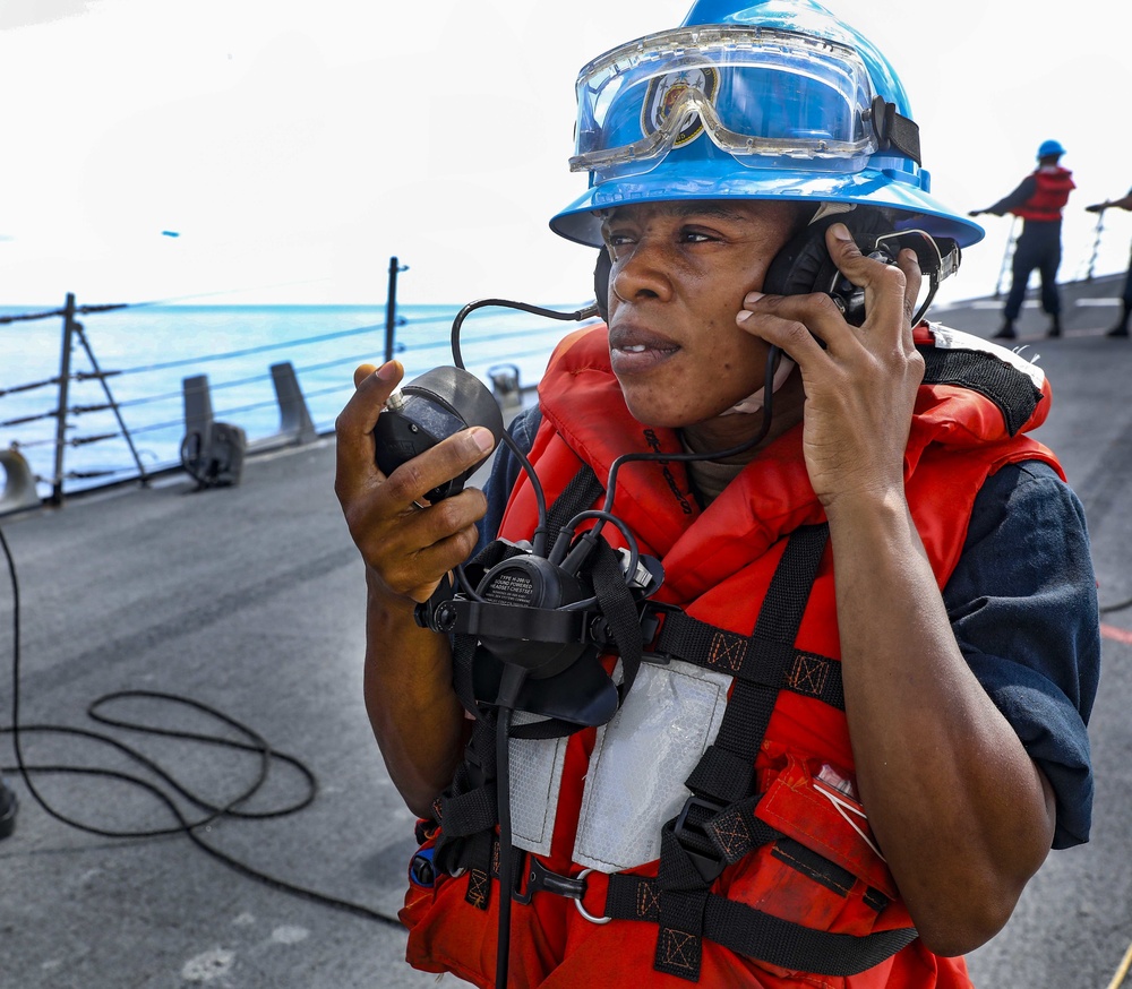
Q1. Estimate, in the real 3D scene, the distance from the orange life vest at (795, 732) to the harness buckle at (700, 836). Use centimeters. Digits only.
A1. 9.2

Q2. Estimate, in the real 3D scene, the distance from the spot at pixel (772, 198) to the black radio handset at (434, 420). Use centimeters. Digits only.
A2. 27.7

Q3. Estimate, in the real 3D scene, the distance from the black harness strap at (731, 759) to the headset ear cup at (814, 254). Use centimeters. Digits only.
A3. 34.2

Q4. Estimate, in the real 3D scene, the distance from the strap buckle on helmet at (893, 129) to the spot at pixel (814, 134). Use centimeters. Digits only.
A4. 6.4

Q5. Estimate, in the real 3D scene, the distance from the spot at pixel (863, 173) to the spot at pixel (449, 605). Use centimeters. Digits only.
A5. 42.0

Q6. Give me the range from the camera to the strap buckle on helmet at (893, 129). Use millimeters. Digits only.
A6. 1125

